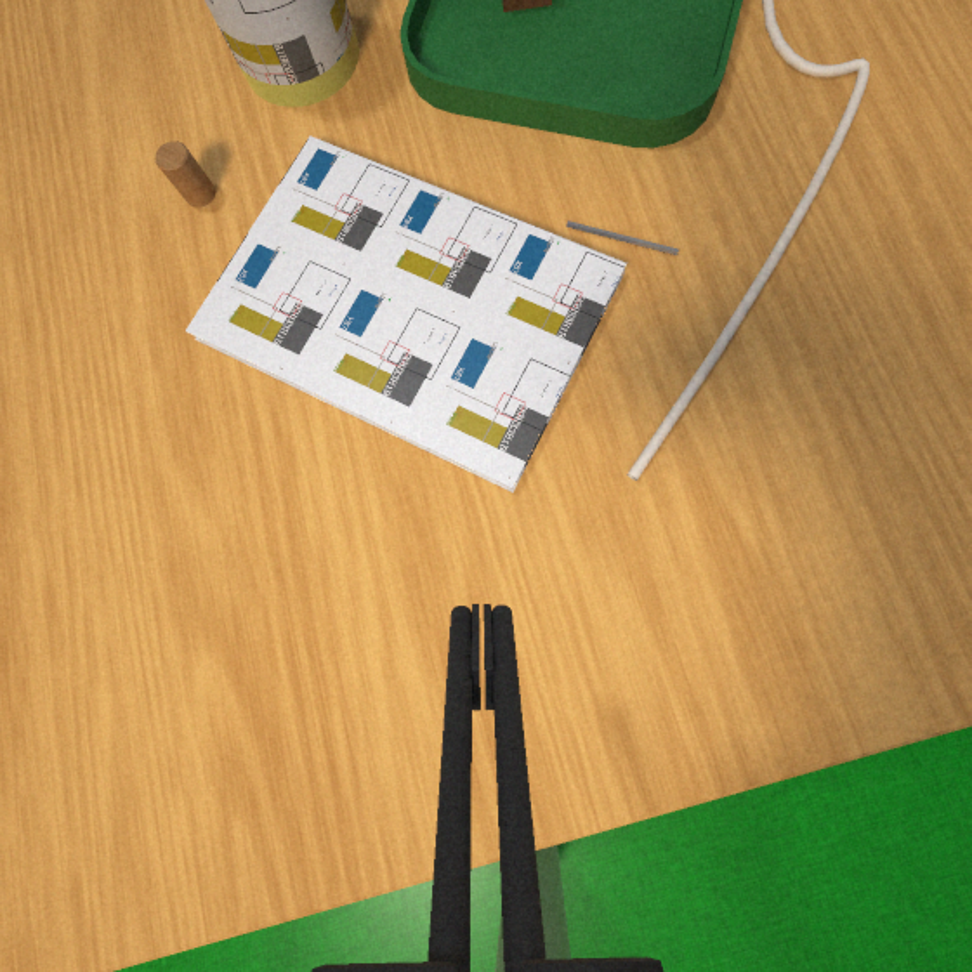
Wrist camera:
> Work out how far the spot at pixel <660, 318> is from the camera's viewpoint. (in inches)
I'd estimate 12.3 in.
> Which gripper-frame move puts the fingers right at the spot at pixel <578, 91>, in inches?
Move 2.2 in right, 6.0 in up and 11.1 in forward.
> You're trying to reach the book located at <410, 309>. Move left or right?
It's left for the book located at <410, 309>.
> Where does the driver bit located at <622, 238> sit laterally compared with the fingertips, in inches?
2.9 in right, roughly.
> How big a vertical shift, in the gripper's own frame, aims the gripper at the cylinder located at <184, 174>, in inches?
About 4.3 in up.
